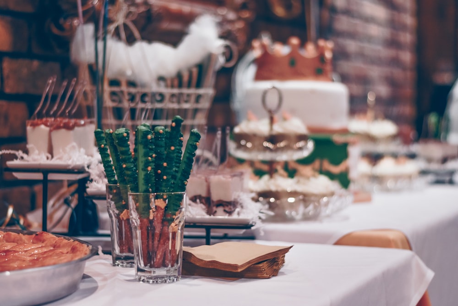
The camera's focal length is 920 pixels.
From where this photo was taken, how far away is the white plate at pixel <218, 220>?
Looks like 1.57 m.
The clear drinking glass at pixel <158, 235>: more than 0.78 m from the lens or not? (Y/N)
Y
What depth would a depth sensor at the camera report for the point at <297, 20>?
The depth is 3.11 m.
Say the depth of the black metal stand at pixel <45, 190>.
The depth is 1.62 m.
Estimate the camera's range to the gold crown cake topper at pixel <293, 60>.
It's 2.30 m away.
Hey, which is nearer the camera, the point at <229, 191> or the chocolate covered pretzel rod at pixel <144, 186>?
Looks like the chocolate covered pretzel rod at pixel <144, 186>.
